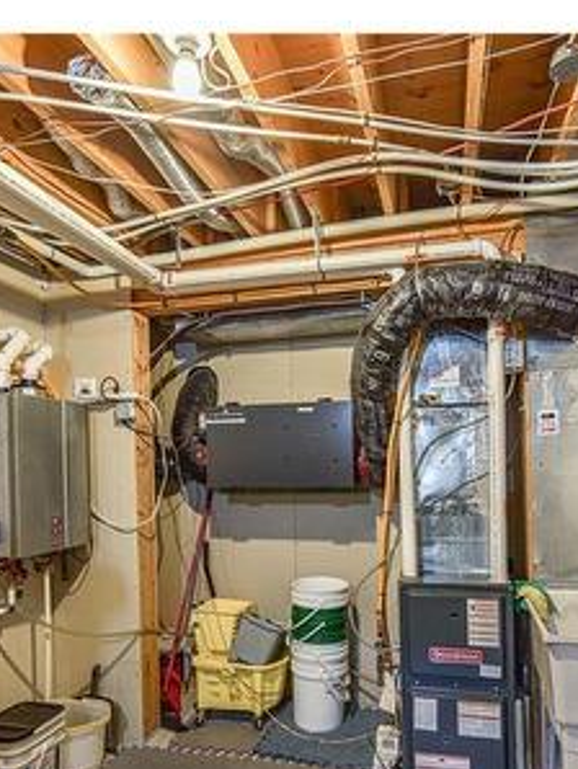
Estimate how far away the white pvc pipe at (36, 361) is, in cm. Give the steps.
Opposite edges: (44, 342), (25, 385)
Actual size ≈ 22.3 cm
Size in pixels = √((44 - 25)² + (385 - 342)²) = 47 px
Focal length ≈ 540 px
Depth = focal length × actual size / size in pixels = 540 × 22.3 / 47 = 256.2 cm
